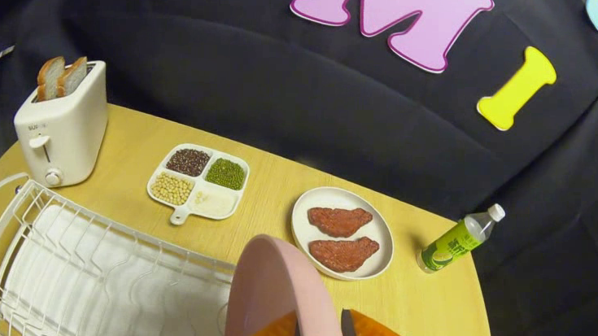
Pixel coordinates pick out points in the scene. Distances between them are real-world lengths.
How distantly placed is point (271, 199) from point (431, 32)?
49.6 centimetres

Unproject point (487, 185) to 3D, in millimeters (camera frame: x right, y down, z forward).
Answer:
(615, 42, 718)

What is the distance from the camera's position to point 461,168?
67.0 cm

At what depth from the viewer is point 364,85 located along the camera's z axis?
1.718ft

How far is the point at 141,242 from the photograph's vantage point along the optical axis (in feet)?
0.998

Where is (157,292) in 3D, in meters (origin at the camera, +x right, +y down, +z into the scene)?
(-0.183, 0.167, 0.264)

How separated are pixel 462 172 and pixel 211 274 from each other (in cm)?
72.3

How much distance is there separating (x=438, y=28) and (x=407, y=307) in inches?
24.36

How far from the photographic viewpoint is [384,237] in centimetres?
46.1

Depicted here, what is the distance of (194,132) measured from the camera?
54.0 cm

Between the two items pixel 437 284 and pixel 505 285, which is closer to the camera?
pixel 437 284

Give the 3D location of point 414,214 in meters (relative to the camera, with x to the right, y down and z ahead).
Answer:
(0.273, 0.121, 0.581)

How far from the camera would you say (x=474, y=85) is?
0.498m

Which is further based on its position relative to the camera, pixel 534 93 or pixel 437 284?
pixel 534 93

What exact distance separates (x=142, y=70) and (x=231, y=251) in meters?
0.493

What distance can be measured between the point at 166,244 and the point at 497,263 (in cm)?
99.1

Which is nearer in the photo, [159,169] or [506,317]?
[159,169]

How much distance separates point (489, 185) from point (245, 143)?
765 mm

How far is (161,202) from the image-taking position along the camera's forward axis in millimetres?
371

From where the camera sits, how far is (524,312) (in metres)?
0.520

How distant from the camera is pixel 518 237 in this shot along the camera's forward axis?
0.657m

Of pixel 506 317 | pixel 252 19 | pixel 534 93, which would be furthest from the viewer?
pixel 506 317

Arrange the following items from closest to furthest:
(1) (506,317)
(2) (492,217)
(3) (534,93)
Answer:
(2) (492,217) → (3) (534,93) → (1) (506,317)
